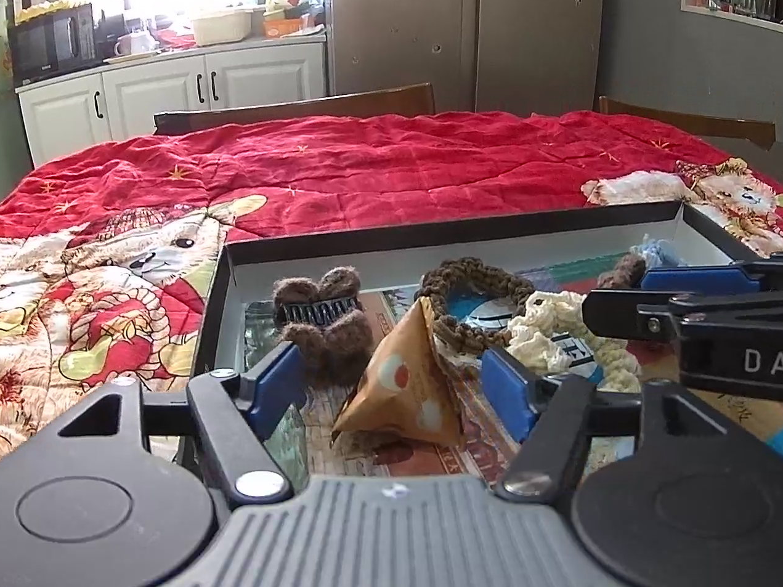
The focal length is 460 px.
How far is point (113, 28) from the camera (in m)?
1.497
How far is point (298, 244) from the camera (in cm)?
24.9
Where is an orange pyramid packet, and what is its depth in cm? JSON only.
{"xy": [402, 395], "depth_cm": 15.5}
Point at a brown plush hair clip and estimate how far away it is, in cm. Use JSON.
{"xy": [320, 318], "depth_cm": 19.9}
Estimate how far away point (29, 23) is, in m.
1.279
